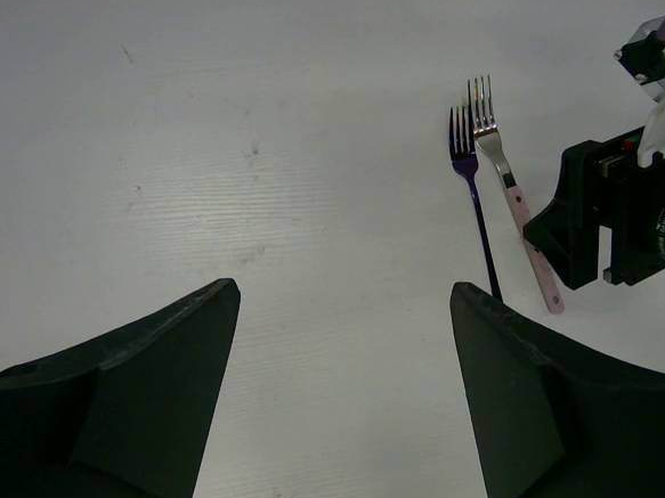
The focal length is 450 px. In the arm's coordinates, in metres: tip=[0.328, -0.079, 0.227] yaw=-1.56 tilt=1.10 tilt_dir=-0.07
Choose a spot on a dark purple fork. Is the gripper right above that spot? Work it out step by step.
Dark purple fork: at (464, 163)
Where the gripper would land: (311, 315)
Error right in the image ≈ 0.127 m
Error up in the image ≈ 0.131 m
Image right, in the arm's axes = (cos(yaw), sin(yaw)) = (cos(-1.56), sin(-1.56)) = (0.011, -1.000)
Image up, in the arm's axes = (-sin(yaw), cos(yaw)) = (1.000, 0.011)
Move = error right × image right + error up × image up = 0.127 × (0.011, -1.000) + 0.131 × (1.000, 0.011) = (0.132, -0.126) m
New position = tip + move = (0.328, -0.079) + (0.132, -0.126) = (0.460, -0.205) m
Length of the move = √(0.132² + (-0.126)²) = 0.182 m
Lined up (within 0.02 m)? 0.182 ≥ 0.02, so no
